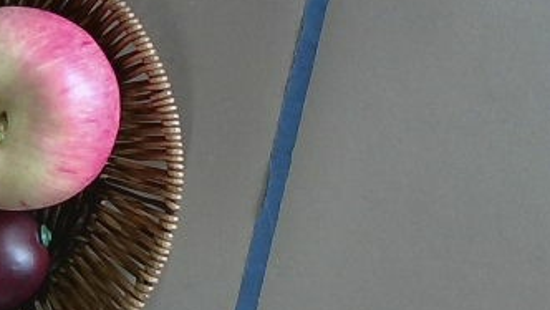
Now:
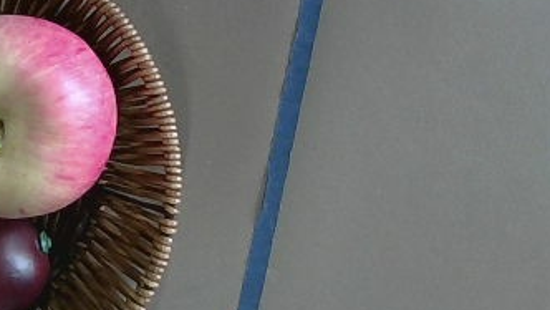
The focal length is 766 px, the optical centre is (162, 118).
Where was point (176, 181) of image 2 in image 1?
[178, 177]
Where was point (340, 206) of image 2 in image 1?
[341, 206]
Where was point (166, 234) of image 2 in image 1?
[166, 230]
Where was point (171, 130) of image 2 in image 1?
[174, 125]
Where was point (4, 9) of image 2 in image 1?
[9, 0]
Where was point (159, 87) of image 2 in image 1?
[163, 82]
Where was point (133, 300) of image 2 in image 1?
[132, 295]
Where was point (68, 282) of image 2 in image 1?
[67, 276]
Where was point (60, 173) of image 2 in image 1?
[62, 166]
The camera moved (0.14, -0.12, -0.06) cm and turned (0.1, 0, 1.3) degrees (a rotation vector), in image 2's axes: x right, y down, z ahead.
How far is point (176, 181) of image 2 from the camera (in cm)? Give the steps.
In image 1: (178, 177)
Lens distortion: small
Corrected for the turn = (178, 177) rotated by (-0.1, 0, -1.3) degrees = (179, 178)
Shift in x = 179 - 176 = 3 px, too small to triangulate
Depth ~ 32.3 cm
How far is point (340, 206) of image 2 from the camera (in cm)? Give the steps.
In image 1: (341, 206)
Lens distortion: small
Corrected for the turn = (341, 206) rotated by (-0.1, 0, -1.3) degrees = (343, 203)
Shift in x = 343 - 340 = 3 px, too small to triangulate
Depth ~ 36.7 cm
